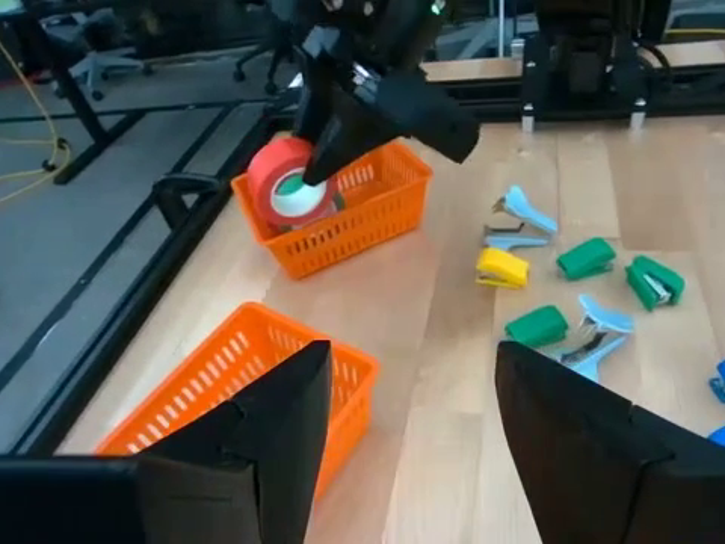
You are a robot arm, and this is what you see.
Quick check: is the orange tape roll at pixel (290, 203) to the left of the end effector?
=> yes
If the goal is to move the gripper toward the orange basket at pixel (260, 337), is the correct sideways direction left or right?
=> left
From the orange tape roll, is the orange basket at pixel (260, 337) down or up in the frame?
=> down
